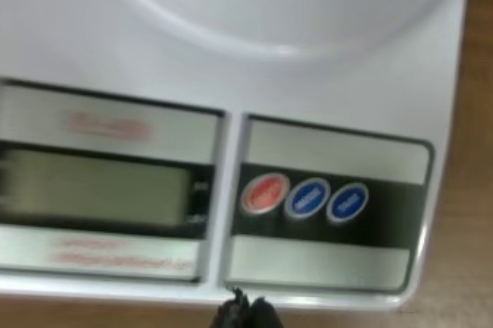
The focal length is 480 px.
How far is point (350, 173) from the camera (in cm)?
15.9
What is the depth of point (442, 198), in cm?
19.1
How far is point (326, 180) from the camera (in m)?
0.157
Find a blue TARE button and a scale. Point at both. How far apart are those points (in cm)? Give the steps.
Blue TARE button: pixel (348, 201), depth ≈ 16.0 cm
Scale: pixel (205, 71), depth ≈ 14.3 cm
Gap in the image plane ≈ 6.2 cm
Depth gap = 16.0 − 14.3 = 1.7 cm
Straight-line distance = √(gap in the image plane² + depth gap²) = √(6.2² + 1.7²) = 6.4 cm
